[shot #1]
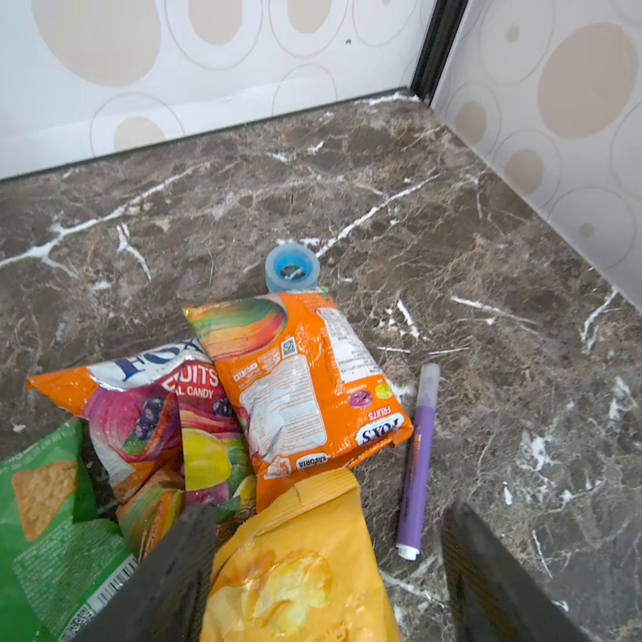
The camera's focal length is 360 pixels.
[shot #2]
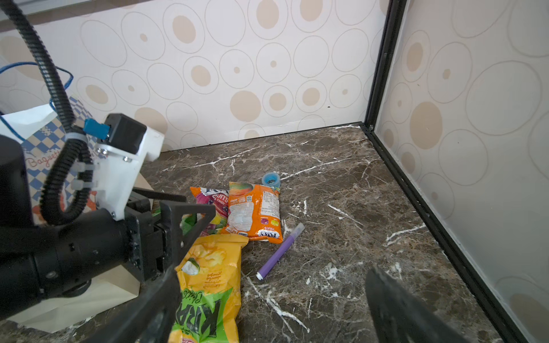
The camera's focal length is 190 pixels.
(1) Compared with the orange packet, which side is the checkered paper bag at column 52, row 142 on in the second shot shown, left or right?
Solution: Left.
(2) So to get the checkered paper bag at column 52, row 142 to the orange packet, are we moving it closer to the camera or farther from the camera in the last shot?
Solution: Farther.
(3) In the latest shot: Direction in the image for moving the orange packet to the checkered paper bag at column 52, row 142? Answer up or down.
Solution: Up.
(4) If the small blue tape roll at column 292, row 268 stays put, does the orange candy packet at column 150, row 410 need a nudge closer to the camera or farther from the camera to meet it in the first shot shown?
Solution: Farther.
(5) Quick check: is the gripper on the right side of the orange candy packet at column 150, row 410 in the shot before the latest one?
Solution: Yes.
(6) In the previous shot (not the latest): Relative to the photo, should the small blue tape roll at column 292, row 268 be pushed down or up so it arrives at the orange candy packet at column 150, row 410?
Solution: Down.
